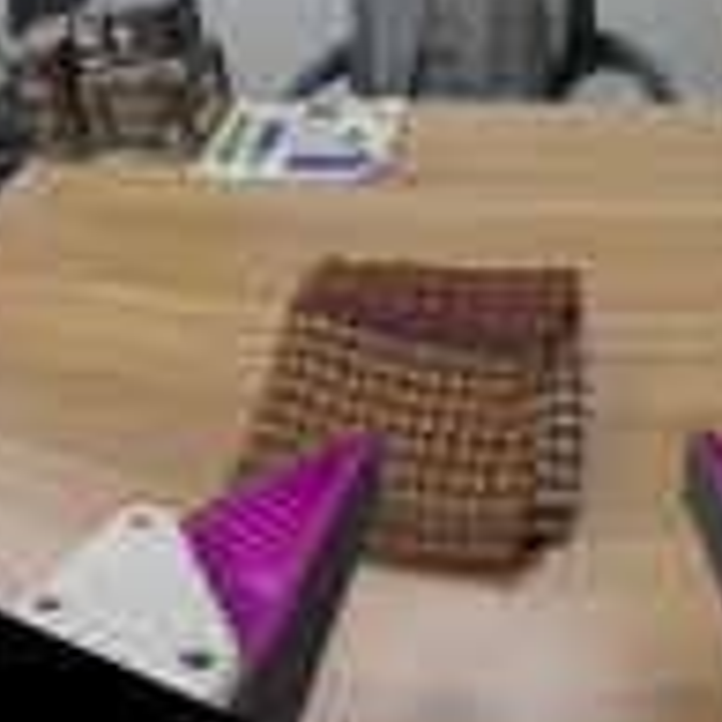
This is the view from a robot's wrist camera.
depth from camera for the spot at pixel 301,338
394 mm
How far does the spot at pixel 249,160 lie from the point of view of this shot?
622 mm
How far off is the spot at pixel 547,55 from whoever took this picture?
969 mm
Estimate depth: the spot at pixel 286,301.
491 mm
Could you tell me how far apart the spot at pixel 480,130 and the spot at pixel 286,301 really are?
267 mm
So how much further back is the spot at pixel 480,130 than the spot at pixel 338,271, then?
179 mm
